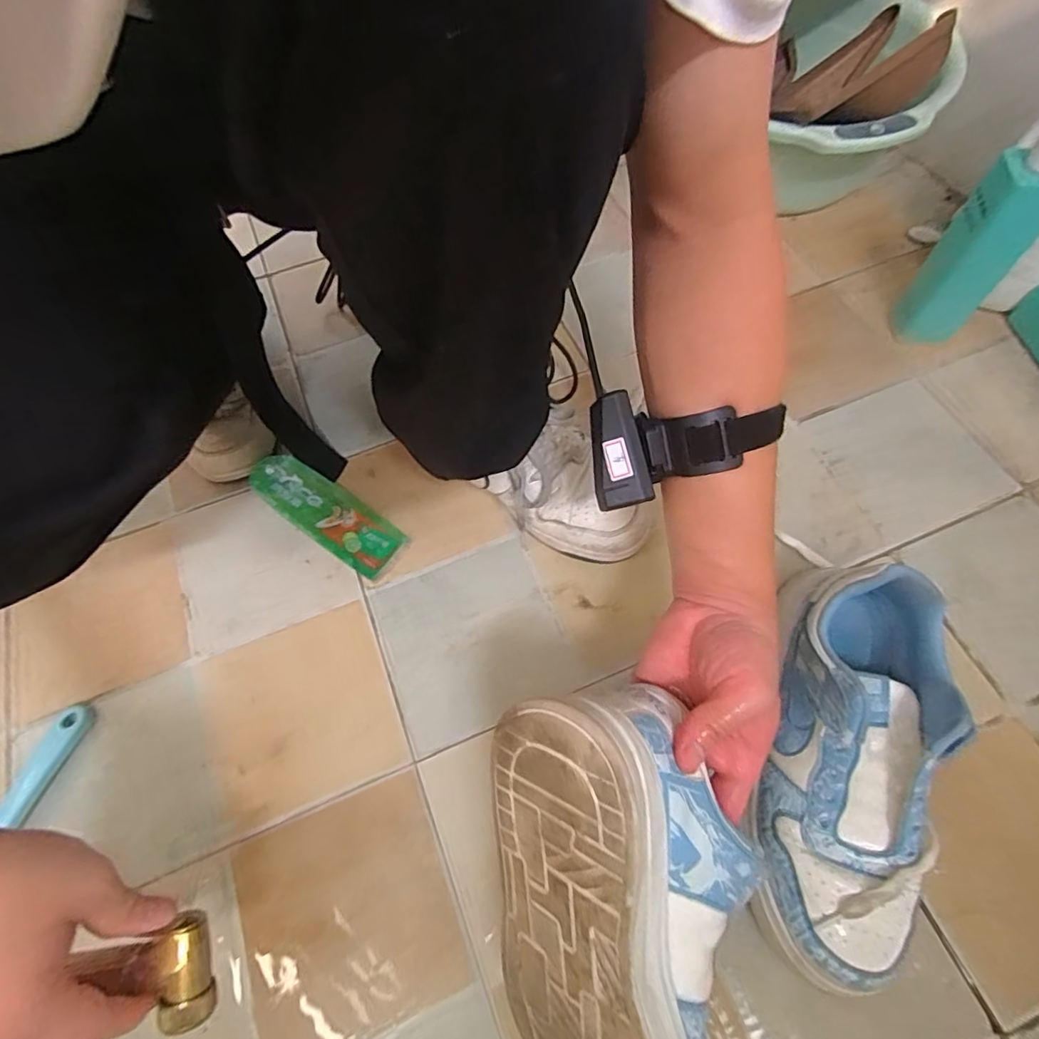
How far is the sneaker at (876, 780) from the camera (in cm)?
38.3
